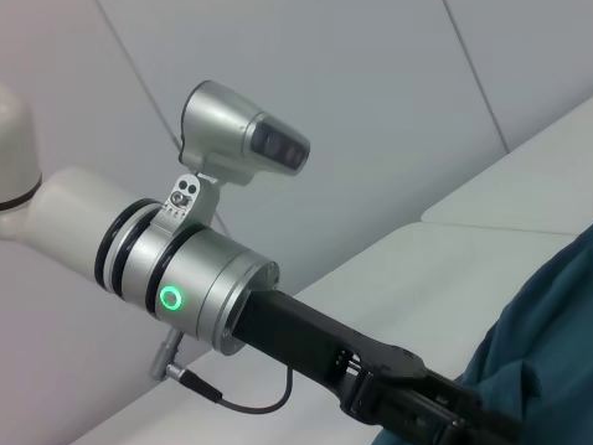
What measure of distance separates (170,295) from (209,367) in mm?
415

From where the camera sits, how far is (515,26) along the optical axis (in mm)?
1015

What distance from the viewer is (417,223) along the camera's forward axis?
3.094 ft

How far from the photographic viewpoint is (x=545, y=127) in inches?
41.53

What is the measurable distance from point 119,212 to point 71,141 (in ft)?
1.350

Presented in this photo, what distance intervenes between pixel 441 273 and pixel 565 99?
445mm

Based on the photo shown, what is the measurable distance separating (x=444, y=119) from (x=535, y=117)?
145 millimetres

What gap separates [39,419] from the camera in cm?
85.5

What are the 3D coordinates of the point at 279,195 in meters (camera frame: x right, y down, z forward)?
(-0.021, -0.034, 0.930)

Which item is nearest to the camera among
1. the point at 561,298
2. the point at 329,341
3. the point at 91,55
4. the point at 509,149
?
the point at 329,341

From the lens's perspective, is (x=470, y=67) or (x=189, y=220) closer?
(x=189, y=220)

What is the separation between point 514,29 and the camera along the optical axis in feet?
3.331

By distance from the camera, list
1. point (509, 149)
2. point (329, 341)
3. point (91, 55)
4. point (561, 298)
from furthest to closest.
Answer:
point (509, 149) > point (91, 55) > point (561, 298) > point (329, 341)

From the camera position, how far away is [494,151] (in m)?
1.031

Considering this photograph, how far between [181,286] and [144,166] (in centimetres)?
45.3

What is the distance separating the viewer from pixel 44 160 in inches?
32.92

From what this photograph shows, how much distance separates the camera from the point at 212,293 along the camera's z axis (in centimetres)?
44.0

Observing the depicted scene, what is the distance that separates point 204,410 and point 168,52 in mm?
401

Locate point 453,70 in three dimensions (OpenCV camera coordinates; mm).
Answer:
(210, -204, 994)

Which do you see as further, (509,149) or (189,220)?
(509,149)

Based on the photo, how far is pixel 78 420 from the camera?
0.872m

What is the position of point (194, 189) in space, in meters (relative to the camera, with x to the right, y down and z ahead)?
(-0.065, -0.021, 0.482)
